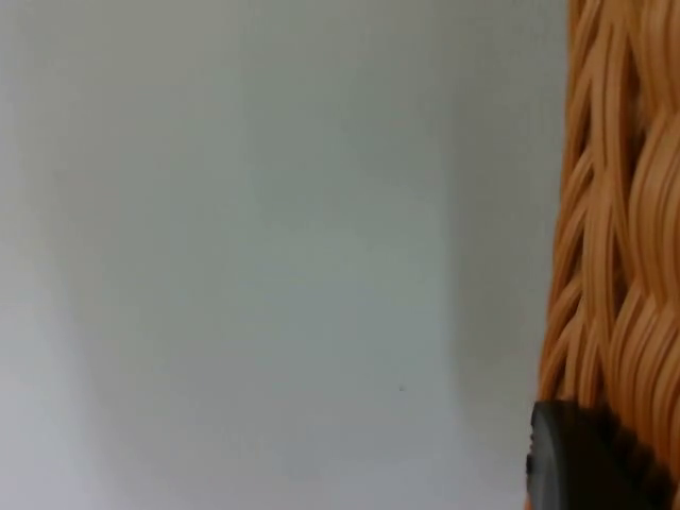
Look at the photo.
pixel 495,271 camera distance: 11.7 in
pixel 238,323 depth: 10.1 in
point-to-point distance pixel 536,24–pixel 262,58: 4.8 in
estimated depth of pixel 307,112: 10.0 in
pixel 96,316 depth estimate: 9.3 in
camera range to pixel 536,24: 11.1 in
